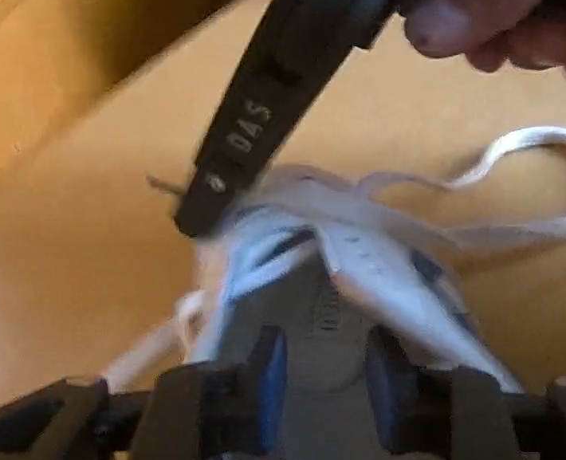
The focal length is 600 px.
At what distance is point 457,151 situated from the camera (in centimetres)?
30.6

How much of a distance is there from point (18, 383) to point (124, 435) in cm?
24.4

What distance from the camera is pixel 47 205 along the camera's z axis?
40.4 centimetres

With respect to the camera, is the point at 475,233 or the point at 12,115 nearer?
the point at 475,233

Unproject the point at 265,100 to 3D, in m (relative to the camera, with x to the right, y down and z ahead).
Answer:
(-0.005, -0.033, 0.150)

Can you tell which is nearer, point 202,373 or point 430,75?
point 202,373

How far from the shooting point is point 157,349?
0.284 m

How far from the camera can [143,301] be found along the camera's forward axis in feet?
1.025

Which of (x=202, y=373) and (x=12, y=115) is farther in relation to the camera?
(x=12, y=115)

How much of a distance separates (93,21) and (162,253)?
547mm

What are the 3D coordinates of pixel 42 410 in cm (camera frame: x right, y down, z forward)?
(-4.0, 3.0, 9.1)

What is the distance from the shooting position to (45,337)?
319 millimetres

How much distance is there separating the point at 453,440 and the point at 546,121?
10.28 inches

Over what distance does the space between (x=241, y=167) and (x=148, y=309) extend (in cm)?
16.2

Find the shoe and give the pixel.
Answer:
[325, 273]

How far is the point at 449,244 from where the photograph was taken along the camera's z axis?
265 mm

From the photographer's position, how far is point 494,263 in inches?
10.02

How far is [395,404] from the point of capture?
104 millimetres
